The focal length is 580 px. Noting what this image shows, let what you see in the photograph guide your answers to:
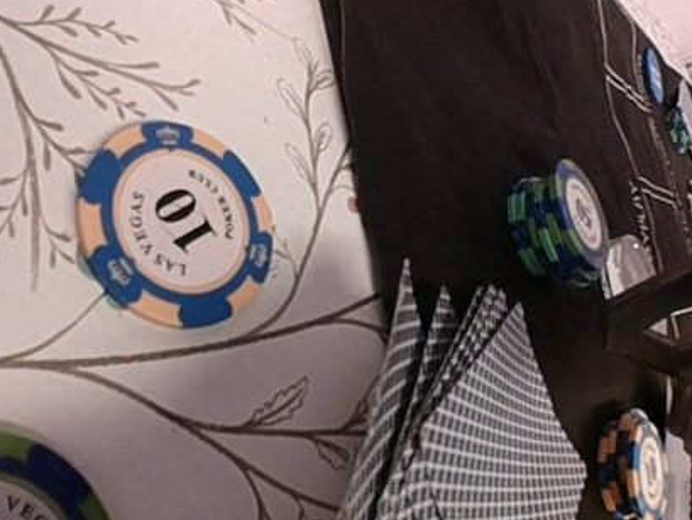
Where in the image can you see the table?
[14,82]

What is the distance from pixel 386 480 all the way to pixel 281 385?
0.096 feet

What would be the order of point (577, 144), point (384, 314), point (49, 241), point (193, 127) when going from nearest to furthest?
point (49, 241), point (193, 127), point (384, 314), point (577, 144)

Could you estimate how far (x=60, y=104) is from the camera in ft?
0.307

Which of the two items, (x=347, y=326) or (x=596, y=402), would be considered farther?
(x=596, y=402)

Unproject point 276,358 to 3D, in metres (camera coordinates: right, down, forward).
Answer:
(-0.014, 0.019, 0.110)

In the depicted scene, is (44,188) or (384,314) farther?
(384,314)

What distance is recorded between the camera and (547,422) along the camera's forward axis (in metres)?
0.163

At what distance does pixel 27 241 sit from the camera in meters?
0.084

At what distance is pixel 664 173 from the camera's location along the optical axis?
1.240 ft

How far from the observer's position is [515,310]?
16.7 centimetres

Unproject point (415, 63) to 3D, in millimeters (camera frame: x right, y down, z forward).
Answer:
(21, -61, 172)

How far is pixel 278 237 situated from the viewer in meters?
0.120

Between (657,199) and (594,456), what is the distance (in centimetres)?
22.0

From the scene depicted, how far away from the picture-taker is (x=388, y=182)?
5.79 inches

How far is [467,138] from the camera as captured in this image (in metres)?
0.181

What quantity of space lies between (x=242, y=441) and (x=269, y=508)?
0.54 inches

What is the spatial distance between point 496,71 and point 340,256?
122 millimetres

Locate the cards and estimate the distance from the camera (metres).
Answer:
(454, 471), 0.125 metres
